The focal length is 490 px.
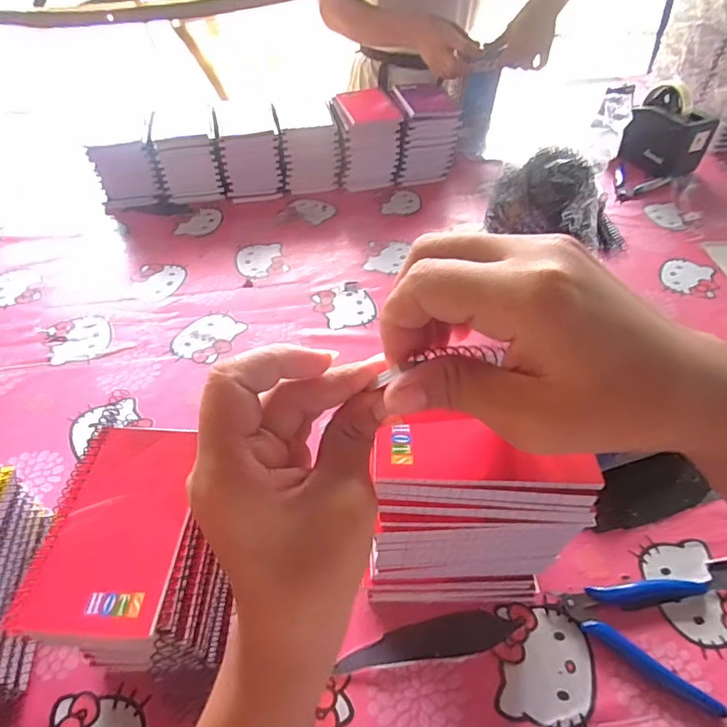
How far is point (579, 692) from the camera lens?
346 mm

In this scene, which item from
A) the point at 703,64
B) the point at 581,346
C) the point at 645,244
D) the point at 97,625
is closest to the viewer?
the point at 581,346

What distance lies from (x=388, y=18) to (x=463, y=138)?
1.060 ft

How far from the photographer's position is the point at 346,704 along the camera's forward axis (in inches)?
13.47

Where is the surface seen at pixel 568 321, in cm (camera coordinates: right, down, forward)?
(6.1, -1.3, 14.8)

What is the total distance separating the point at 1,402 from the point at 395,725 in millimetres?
491

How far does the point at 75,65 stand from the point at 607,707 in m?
1.948

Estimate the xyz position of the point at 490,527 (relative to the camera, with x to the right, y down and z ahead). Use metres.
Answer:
(0.079, 0.103, 0.309)

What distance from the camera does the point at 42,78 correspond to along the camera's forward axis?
1547 millimetres

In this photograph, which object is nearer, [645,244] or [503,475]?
[503,475]

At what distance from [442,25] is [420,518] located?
0.922 meters

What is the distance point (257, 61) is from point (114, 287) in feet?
3.855

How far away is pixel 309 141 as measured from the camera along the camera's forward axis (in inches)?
30.98

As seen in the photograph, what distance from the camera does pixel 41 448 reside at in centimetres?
48.3

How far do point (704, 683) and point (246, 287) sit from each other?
1.968 feet

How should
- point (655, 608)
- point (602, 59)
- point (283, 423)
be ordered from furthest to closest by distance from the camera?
point (602, 59), point (655, 608), point (283, 423)

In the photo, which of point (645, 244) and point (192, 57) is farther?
point (192, 57)

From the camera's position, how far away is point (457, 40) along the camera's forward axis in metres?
0.905

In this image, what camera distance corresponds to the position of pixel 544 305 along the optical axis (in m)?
0.148

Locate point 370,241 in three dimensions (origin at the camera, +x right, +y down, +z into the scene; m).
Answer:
(0.010, -0.181, 0.736)

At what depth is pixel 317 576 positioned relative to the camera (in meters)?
0.175

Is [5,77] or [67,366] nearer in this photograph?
[67,366]

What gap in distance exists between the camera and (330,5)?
3.417ft
